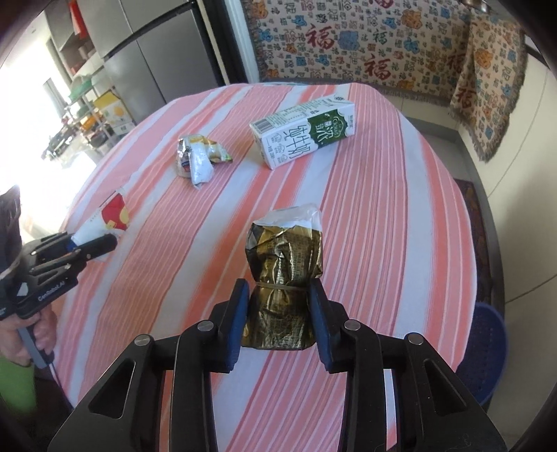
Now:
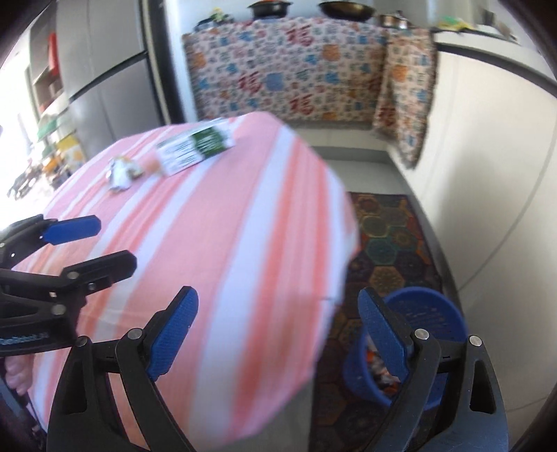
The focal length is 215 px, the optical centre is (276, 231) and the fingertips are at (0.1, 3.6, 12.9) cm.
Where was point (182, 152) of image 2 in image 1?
[294, 140]
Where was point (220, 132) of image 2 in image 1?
[342, 118]
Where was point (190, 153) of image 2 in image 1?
[304, 141]
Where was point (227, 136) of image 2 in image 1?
[351, 122]
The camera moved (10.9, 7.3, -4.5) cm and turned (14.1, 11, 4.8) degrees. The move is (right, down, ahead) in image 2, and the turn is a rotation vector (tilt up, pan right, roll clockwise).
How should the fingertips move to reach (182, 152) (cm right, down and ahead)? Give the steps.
Match in image 1: (294, 140)
Lens distortion: too large to triangulate
Depth by eye ≈ 27.4 cm
Right of the camera ≈ -13.5 cm
Down from the camera ≈ -11.4 cm
From the fingertips = (right, down, depth) - fingertips = (-13.5, -11.4, 27.4) - (0.1, 3.6, 12.9) = (-13.6, -15.0, 14.5) cm
Is that point where the fingertips would close? no
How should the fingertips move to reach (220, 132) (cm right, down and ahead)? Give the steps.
Match in image 1: (342, 118)
Lens distortion: too large to triangulate
Depth by eye ≈ 29.1 cm
Right of the camera ≈ -8.5 cm
Down from the camera ≈ -14.8 cm
From the fingertips = (right, down, depth) - fingertips = (-8.5, -14.8, 29.1) - (0.1, 3.6, 12.9) = (-8.6, -18.4, 16.2) cm
Is that point where the fingertips would close? no
